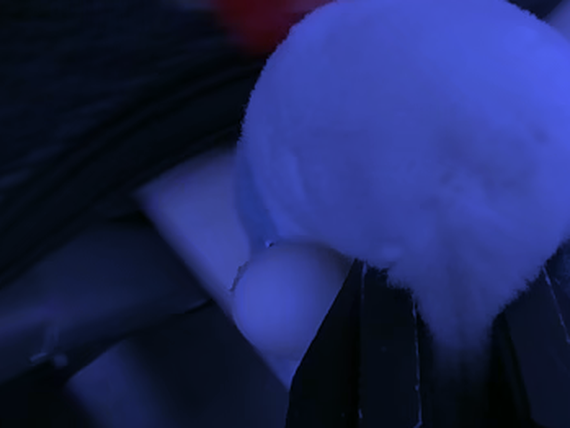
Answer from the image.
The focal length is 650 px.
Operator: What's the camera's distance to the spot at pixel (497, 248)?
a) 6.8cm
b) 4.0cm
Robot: a)
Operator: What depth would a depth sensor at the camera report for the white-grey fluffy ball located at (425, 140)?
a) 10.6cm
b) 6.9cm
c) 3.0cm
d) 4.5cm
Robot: b)
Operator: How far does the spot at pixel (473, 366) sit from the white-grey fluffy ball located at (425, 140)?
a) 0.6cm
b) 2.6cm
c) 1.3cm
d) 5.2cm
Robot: b)
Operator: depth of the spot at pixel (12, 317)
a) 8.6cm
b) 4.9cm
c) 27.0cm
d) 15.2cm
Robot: d)
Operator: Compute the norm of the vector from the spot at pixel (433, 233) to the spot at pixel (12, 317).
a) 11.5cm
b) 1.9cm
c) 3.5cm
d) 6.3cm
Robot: a)
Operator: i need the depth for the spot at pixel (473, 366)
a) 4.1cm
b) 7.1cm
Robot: b)
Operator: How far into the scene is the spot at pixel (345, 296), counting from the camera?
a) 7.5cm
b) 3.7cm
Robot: a)
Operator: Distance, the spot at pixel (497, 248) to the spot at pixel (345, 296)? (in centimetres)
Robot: 1.8cm
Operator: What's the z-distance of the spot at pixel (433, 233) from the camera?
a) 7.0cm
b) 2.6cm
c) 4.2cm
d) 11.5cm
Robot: a)
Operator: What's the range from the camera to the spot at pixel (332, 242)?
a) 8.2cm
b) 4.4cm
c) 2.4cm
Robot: a)
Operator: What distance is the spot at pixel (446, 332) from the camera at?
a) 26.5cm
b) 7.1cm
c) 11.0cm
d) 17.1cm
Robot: b)
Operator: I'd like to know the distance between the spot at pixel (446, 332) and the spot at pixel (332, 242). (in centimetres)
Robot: 1.9cm
